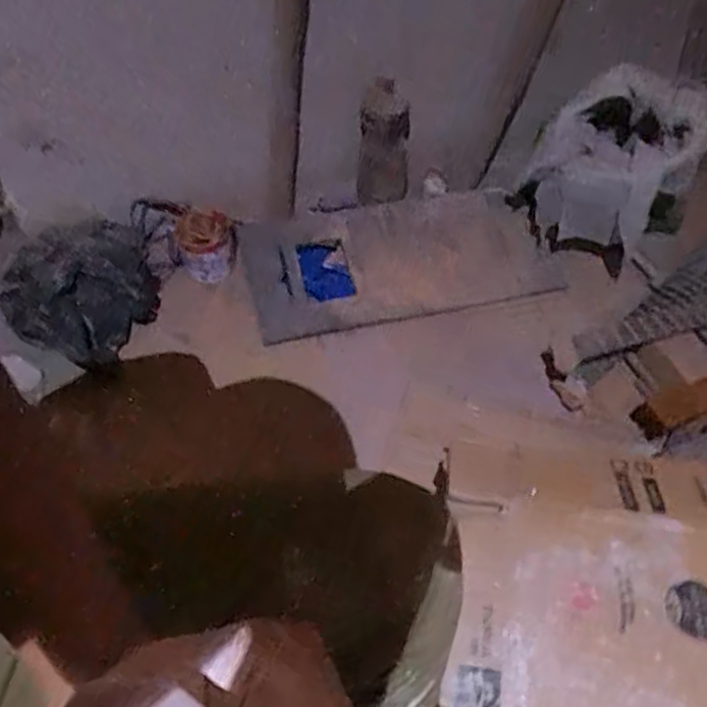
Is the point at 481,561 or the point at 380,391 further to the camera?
the point at 380,391

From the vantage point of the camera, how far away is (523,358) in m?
1.291

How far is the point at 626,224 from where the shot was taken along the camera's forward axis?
4.299 feet

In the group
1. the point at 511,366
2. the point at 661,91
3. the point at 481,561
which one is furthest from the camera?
the point at 511,366

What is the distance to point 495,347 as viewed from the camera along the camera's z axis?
130.8 cm

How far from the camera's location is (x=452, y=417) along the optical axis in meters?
1.304

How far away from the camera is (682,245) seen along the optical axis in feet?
4.322

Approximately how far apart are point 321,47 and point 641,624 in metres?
1.147

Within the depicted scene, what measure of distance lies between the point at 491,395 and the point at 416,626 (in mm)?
841

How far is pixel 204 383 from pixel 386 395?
0.335 meters

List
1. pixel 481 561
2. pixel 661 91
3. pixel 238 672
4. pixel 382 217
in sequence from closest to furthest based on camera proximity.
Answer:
pixel 238 672
pixel 481 561
pixel 661 91
pixel 382 217

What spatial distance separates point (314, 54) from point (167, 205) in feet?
1.346

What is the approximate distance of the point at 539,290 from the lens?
4.403ft

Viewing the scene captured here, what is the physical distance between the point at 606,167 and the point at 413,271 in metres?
0.400

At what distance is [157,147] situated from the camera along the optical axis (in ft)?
4.560

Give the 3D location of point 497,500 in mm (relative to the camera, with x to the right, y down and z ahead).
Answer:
(140, 143, 676)

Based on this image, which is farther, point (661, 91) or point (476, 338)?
point (476, 338)

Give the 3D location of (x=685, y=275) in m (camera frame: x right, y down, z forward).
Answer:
(0.644, -0.151, 1.353)

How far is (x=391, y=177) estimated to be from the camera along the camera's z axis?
1418 mm

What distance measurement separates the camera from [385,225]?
1401 millimetres

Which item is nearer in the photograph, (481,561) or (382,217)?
(481,561)

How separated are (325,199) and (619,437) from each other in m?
0.711

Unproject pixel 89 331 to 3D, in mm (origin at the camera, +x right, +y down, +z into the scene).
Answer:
(-472, -39, 1243)
